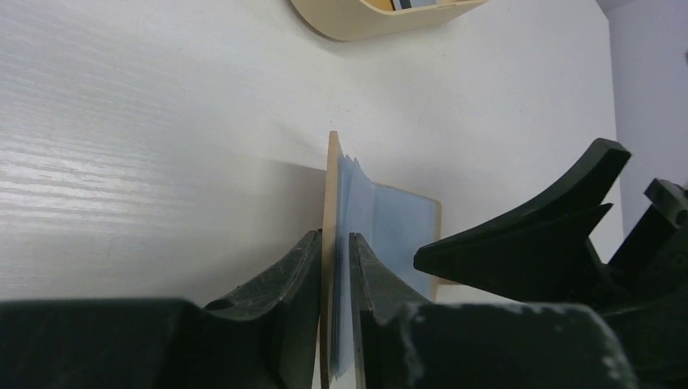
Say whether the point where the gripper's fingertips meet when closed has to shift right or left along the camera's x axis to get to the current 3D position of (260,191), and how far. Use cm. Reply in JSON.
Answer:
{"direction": "left", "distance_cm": 4.0}

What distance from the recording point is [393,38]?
256 millimetres

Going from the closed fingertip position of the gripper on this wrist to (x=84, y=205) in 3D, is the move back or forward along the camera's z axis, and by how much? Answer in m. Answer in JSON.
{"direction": "back", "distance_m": 0.019}

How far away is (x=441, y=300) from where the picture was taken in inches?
10.49

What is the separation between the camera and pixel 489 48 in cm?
35.2

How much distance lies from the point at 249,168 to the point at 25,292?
0.095 metres

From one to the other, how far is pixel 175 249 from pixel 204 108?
6.6 cm

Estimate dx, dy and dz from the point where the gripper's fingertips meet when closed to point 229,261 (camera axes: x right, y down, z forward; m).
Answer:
(-0.051, 0.013, 0.015)

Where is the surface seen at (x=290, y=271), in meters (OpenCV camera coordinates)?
(-0.016, 0.020, 0.097)

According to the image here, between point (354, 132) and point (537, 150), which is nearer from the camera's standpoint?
point (354, 132)

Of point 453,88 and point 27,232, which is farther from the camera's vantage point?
point 453,88

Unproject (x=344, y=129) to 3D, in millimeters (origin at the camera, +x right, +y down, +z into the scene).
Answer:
(-3, -43, 218)

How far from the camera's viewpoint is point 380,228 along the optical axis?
220mm

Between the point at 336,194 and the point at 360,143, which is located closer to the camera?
the point at 336,194

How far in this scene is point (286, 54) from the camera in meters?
0.195

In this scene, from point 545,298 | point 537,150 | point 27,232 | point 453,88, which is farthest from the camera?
point 537,150

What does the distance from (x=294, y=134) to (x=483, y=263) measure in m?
0.128

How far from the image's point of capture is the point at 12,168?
0.391ft

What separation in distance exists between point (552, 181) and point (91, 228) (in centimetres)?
45.4

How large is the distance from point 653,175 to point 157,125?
0.775 meters

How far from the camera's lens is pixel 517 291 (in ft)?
0.656

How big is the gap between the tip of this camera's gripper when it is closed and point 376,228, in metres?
0.071

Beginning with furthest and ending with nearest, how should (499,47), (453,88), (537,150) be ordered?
(537,150) → (499,47) → (453,88)

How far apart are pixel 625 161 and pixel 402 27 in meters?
0.156

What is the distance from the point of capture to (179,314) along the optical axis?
34 mm

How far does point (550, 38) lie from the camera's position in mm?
469

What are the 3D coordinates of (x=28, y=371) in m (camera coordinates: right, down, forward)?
(-0.028, 0.015, 0.030)
